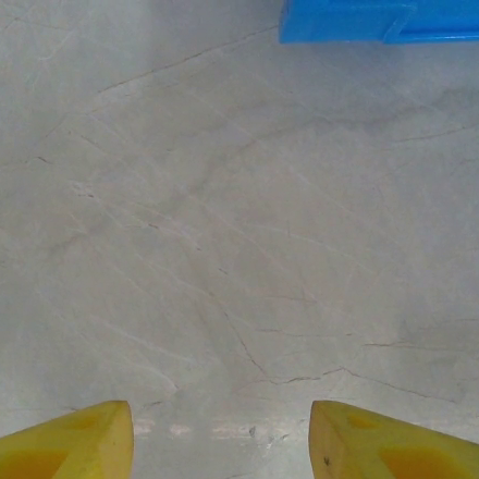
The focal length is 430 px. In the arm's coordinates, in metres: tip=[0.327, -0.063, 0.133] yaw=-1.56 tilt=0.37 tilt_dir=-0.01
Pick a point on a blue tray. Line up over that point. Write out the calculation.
Blue tray: pixel (308, 21)
Spot straight below the gripper: (216, 315)
Error right in the picture ≈ 0.033 m
Error up in the picture ≈ 0.114 m
Picture right, in the arm's axes = (cos(yaw), sin(yaw)) = (cos(-1.56), sin(-1.56)) = (0.011, -1.000)
Picture up, in the arm's axes = (-sin(yaw), cos(yaw)) = (1.000, 0.011)
Move = error right × picture right + error up × picture up = 0.033 × (0.011, -1.000) + 0.114 × (1.000, 0.011) = (0.114, -0.032) m
New position = tip + move = (0.327, -0.063) + (0.114, -0.032) = (0.441, -0.095) m
Distance to move = √(0.114² + (-0.032)²) = 0.118 m
Already lined up (within 0.02 m)? 0.118 ≥ 0.02, so no
